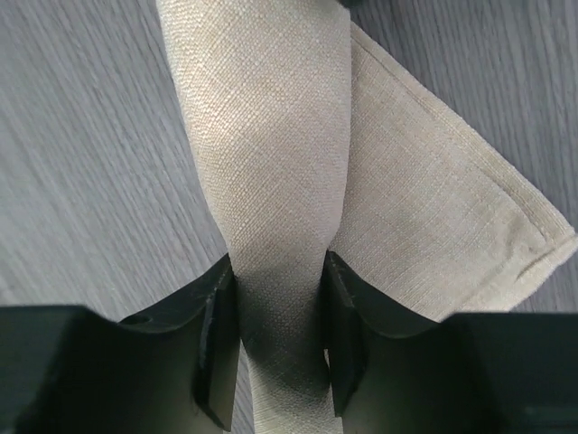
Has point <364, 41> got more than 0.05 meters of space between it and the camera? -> Yes.
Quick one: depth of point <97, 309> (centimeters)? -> It's 16.7 centimeters away.
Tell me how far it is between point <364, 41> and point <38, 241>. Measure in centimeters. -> Close to 16.0 centimeters.
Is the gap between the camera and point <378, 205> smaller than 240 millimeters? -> Yes.
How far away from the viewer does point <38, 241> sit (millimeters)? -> 157 millimeters, roughly.
